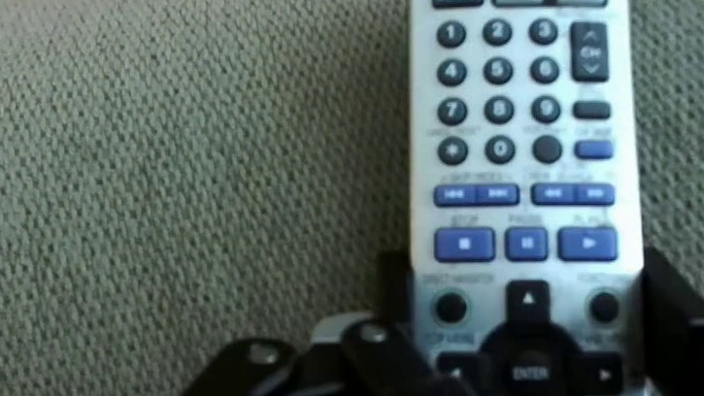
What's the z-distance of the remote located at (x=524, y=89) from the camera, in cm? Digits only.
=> 15.4
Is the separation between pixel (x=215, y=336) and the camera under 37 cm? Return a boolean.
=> True
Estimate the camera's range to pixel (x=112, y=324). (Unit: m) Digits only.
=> 0.172
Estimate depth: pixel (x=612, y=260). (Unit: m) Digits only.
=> 0.145
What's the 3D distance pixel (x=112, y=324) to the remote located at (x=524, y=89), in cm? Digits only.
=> 11.0
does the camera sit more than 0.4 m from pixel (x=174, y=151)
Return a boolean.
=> False
